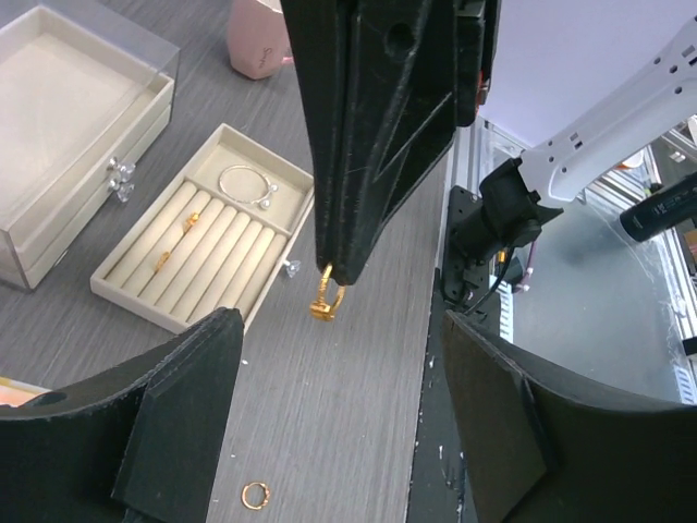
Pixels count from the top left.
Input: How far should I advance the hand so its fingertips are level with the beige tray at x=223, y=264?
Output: 18.5 centimetres.
